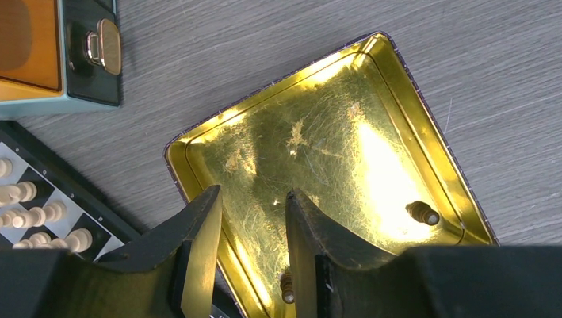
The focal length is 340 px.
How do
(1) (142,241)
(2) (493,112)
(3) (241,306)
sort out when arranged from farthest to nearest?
(2) (493,112) > (3) (241,306) > (1) (142,241)

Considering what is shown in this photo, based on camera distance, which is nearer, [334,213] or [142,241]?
[142,241]

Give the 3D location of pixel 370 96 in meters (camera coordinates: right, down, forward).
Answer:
(0.069, -0.049, 0.272)

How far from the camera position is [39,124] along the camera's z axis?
28.9cm

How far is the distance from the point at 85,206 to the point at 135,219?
0.042 m

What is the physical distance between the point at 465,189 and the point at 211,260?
0.603 ft

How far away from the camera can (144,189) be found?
28.6 centimetres

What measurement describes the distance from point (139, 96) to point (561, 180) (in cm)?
33.8

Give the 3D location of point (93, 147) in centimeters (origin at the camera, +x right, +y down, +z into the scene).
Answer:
(-16.3, -1.0, 28.7)

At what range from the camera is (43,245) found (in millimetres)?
251

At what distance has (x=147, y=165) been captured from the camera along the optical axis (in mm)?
285

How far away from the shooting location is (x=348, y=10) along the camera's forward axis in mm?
273

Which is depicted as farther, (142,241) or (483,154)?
(483,154)

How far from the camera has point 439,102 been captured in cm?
27.2

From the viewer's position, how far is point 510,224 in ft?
0.893

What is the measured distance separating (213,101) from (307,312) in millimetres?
223

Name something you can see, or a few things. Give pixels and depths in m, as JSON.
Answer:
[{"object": "shiny gold square tin", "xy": [307, 141], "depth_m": 0.275}]

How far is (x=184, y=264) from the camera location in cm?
7.5
